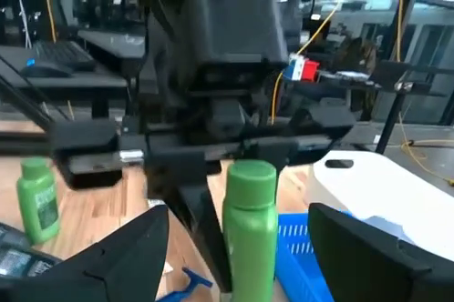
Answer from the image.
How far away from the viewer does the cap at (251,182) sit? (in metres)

0.130 metres

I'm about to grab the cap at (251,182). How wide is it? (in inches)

0.9 inches

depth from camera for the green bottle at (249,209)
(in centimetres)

13.4 centimetres

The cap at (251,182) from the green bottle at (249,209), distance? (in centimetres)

1.3 centimetres

